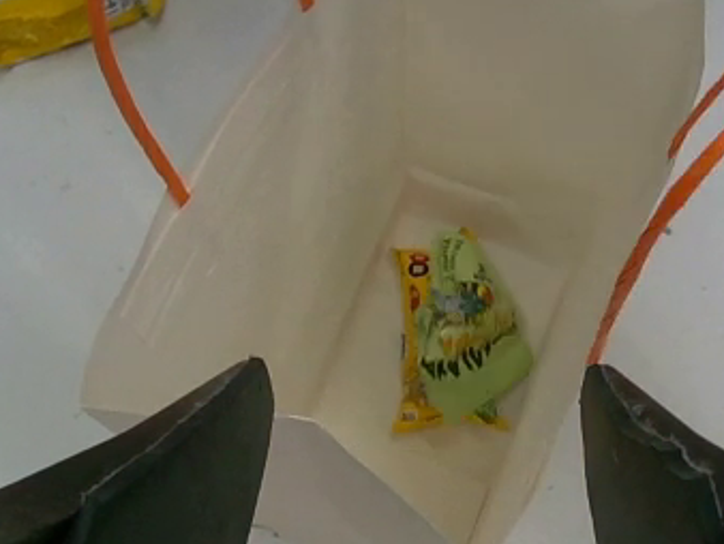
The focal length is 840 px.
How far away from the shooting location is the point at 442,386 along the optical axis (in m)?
0.451

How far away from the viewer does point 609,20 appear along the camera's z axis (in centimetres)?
29.6

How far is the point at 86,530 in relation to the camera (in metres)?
0.082

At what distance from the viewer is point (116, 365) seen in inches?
8.67

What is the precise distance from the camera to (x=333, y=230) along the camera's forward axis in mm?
387

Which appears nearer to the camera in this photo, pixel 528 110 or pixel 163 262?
pixel 163 262

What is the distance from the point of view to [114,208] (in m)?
0.535

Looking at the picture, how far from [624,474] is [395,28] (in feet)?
0.888

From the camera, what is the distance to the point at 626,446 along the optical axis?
109 millimetres

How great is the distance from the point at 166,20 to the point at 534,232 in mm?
294

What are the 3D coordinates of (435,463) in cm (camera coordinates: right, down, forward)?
(4.1, 10.5, 45.7)

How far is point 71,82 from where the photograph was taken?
1.872 feet

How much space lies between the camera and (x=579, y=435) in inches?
18.51

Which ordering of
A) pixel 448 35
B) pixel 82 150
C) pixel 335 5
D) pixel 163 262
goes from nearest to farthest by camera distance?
pixel 163 262 → pixel 335 5 → pixel 448 35 → pixel 82 150

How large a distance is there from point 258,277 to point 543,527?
9.54 inches

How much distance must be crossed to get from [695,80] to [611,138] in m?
0.111

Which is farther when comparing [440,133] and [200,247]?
[440,133]

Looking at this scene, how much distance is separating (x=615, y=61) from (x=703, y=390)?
24.6cm

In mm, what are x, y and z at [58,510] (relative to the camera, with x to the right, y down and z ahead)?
(-29, 23, 85)

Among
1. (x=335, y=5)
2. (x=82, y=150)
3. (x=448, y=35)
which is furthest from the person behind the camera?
(x=82, y=150)

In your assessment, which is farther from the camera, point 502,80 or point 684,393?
point 684,393

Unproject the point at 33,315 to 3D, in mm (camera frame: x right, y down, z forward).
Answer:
(-188, 26, 509)

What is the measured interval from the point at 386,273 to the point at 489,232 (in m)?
0.066
